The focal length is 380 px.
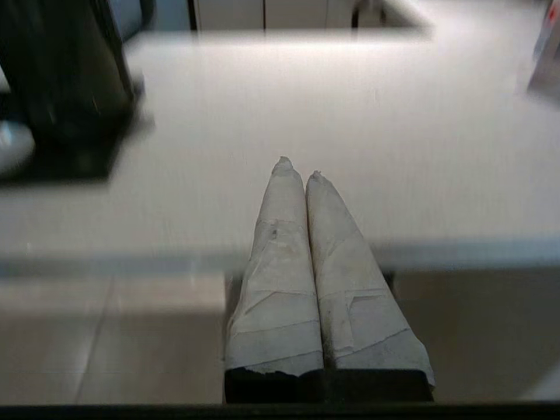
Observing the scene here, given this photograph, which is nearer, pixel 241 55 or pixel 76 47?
pixel 76 47

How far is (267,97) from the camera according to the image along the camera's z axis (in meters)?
0.542

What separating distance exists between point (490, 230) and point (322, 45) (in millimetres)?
484

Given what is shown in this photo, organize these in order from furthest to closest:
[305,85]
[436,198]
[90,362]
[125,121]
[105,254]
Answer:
[90,362] → [305,85] → [125,121] → [436,198] → [105,254]

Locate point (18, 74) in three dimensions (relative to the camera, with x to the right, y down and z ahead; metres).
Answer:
(-0.291, -0.151, 0.404)

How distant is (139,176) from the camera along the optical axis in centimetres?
40.3

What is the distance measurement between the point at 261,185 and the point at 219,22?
165.7 cm

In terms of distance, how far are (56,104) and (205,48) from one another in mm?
327

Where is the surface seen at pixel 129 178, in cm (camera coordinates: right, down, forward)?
(-16.4, -3.4, 40.1)

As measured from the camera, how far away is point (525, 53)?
68.7 centimetres

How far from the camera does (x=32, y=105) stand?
0.425 meters

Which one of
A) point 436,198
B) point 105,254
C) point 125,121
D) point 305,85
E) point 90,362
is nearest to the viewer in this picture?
point 105,254

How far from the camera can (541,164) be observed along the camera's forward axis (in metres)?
0.438

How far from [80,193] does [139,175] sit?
6.2 centimetres

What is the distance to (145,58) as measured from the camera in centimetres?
63.9

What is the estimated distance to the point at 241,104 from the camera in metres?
0.526

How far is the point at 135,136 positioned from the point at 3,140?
0.138m

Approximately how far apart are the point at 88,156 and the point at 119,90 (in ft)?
0.337

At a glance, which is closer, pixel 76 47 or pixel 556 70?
pixel 76 47

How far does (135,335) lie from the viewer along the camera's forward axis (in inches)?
46.34

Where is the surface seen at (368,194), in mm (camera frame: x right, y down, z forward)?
(92, -16, 393)

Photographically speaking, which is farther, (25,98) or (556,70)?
(556,70)

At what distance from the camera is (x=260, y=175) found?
41.1 centimetres
